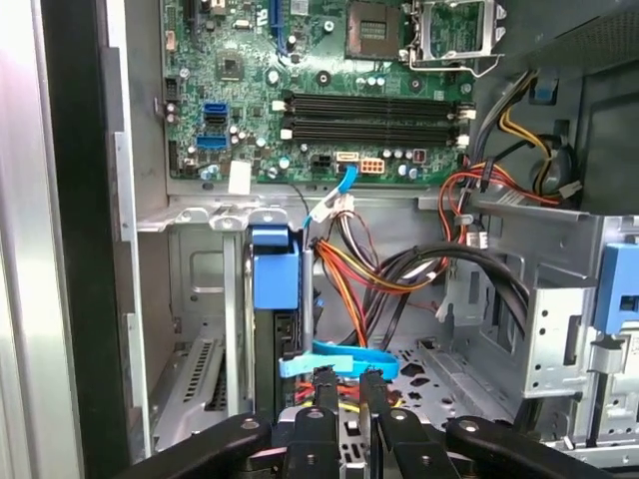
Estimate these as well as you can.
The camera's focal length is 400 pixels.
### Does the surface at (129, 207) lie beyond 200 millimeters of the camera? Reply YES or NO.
NO

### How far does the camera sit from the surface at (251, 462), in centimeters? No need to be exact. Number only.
10

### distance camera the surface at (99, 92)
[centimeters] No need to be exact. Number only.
15

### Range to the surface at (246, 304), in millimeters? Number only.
196

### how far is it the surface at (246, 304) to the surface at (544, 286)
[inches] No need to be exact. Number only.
7

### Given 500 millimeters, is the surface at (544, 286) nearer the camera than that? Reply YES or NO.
YES

